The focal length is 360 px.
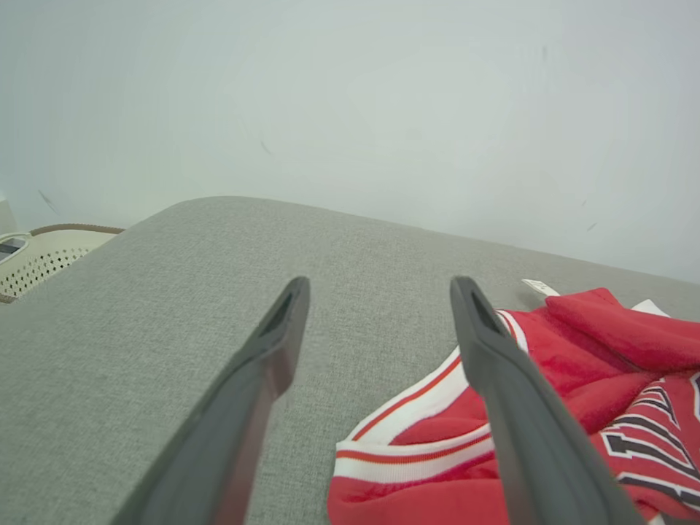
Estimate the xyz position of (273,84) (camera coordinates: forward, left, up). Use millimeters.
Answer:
(528, 115, 265)

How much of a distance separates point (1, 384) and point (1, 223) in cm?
71.7

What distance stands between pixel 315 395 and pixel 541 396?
6.32 inches

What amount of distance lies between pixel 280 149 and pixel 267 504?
19.96 inches

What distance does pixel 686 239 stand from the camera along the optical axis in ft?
1.78

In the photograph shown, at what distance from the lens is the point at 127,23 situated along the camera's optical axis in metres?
0.52

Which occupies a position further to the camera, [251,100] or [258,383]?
[251,100]

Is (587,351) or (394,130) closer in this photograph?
(587,351)

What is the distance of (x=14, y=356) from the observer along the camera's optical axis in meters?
0.22

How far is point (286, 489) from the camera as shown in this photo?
167mm

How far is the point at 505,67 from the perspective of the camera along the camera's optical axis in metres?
0.47

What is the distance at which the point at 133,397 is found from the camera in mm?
198

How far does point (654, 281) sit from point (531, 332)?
290 millimetres

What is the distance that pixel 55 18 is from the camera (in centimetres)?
52.8

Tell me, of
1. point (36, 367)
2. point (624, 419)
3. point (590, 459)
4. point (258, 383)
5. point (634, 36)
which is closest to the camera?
point (590, 459)

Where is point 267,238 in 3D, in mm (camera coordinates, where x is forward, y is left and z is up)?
(352, 80, 23)

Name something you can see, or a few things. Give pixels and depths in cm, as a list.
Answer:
- cream perforated basket (33, 255): 66.7 cm

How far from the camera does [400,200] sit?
1.914 feet
